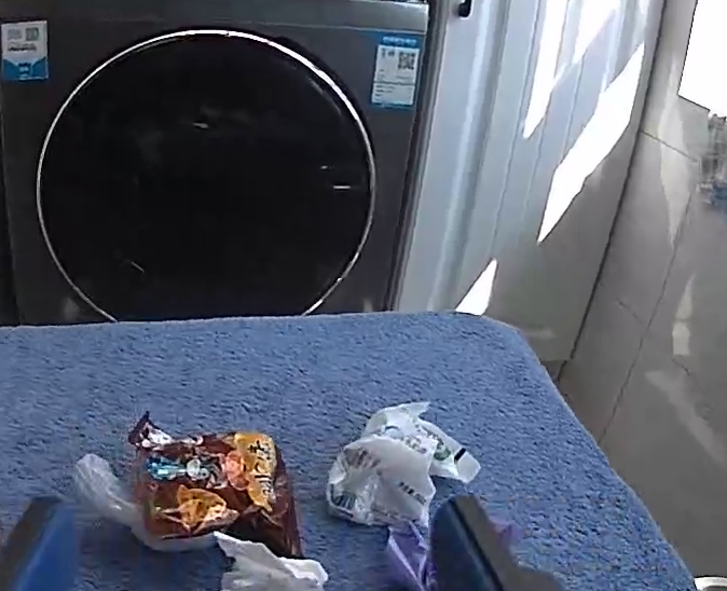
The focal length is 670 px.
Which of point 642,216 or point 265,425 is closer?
point 265,425

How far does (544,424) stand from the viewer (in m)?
0.513

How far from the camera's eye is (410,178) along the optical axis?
1.015m

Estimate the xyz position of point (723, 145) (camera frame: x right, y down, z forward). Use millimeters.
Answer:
(550, -228, 879)

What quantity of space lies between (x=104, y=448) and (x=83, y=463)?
0.083 metres

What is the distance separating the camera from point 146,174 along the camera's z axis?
0.862 m

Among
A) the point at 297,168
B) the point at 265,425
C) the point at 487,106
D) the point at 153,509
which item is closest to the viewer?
the point at 153,509

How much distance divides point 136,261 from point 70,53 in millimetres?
317

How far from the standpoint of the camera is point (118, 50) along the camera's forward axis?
772 millimetres

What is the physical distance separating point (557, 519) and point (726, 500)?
2.068 feet

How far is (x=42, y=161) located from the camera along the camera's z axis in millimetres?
811

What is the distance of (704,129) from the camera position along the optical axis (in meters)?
0.929

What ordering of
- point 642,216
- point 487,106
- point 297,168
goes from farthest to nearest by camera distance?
point 642,216, point 487,106, point 297,168

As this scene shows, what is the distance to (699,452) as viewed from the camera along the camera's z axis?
937mm

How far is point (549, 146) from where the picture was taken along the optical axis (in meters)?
1.058

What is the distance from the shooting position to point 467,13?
2.980 feet

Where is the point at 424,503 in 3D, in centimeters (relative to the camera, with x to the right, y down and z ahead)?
(4.0, 12.6, 39.4)

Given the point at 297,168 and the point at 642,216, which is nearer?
the point at 297,168

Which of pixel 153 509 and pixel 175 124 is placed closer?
pixel 153 509

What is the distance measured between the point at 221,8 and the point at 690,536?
1044 mm

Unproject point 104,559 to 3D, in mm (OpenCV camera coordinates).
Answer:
(-144, 151, 335)

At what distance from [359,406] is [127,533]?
0.672 feet

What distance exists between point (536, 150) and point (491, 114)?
0.355ft
